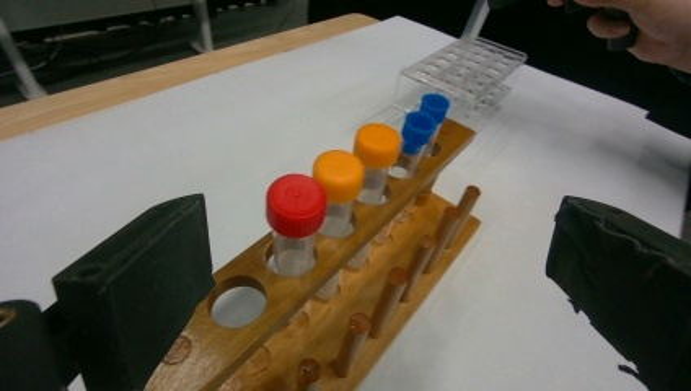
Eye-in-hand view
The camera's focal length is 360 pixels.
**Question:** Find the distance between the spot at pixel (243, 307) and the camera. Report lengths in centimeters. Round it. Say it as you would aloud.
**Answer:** Twenty-one centimetres

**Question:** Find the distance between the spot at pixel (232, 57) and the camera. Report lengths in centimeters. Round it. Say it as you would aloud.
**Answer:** Fifty-two centimetres

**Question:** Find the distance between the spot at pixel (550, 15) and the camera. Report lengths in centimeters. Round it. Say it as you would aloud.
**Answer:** Eighty-nine centimetres

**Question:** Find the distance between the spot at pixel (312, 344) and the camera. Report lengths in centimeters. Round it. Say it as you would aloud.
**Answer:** Twenty centimetres

